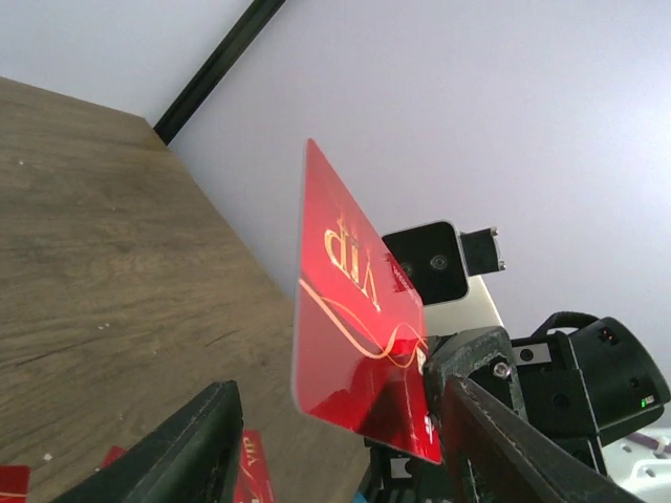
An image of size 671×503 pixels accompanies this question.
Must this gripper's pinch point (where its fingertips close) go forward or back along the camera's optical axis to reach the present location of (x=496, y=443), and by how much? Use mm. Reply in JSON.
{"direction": "back", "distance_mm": 32}

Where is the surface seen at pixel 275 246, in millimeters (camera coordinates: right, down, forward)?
(-121, -16, 774)

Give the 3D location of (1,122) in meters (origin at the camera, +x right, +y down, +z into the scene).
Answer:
(-0.402, -0.158, 0.483)

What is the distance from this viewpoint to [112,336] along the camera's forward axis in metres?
0.394

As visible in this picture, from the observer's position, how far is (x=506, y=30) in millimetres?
628

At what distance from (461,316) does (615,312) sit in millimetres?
531

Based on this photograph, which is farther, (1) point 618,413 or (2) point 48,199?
(2) point 48,199

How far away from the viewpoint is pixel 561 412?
7.23 inches

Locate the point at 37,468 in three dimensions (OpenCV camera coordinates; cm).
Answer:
(-20.6, 14.6, 27.7)

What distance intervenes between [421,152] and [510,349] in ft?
1.803

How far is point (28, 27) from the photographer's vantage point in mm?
526

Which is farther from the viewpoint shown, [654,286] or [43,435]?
[654,286]

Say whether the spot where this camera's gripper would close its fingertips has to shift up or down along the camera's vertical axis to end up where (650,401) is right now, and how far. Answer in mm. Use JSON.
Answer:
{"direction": "down", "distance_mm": 47}

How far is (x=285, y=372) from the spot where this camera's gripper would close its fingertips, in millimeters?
489

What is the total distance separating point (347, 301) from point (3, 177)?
19.69 inches

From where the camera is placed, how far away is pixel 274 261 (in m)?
0.776

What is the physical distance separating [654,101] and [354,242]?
0.684m

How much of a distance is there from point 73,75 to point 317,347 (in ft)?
2.423

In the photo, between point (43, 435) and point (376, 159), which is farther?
point (376, 159)

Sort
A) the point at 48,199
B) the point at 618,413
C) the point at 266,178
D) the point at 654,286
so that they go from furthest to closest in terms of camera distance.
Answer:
the point at 266,178
the point at 654,286
the point at 48,199
the point at 618,413

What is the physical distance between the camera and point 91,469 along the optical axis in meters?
0.301

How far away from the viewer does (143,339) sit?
42.0 cm

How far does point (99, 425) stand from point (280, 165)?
53.8 centimetres

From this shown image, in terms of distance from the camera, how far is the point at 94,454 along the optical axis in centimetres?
31.0

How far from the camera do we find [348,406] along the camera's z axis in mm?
77

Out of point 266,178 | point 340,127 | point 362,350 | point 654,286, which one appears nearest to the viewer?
point 362,350

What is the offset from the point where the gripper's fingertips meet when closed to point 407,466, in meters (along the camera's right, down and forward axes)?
(0.030, 0.063, 0.093)
